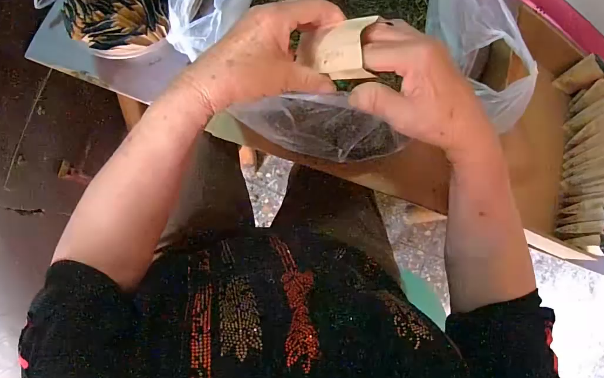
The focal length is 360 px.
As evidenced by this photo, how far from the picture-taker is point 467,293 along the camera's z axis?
305 mm

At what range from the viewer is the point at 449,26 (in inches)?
13.80

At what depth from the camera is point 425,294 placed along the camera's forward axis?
55.8cm

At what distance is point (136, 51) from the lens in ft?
1.120

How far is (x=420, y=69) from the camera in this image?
228 mm

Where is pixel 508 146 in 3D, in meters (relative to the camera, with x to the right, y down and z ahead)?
(0.302, -0.060, 0.464)

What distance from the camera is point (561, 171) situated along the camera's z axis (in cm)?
49.4

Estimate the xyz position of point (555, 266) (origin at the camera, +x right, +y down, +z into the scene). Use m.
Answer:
(0.956, 0.312, 1.100)

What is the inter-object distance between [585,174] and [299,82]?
0.488 meters

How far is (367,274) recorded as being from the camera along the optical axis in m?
0.407

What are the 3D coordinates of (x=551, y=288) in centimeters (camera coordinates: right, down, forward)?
(96.3, 40.5, 111.7)

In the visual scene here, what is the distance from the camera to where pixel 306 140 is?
376 mm

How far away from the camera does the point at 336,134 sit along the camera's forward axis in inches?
14.83
